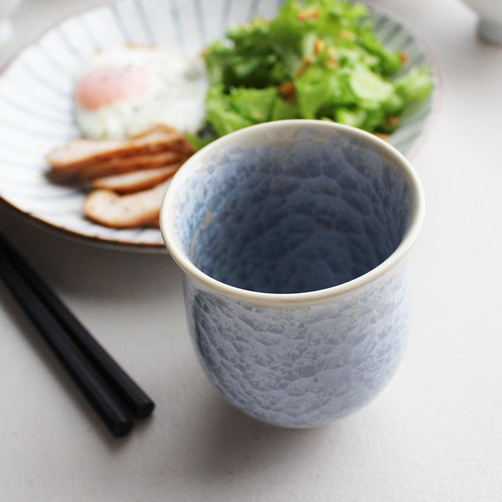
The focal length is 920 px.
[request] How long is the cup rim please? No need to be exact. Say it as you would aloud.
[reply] Seventy-four millimetres
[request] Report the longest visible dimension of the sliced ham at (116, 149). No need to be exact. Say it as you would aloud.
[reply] Sixty-six millimetres
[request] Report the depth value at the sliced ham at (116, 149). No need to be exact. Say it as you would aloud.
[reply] Four hundred thirty-five millimetres
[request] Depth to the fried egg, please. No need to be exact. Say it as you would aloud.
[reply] Five hundred seven millimetres
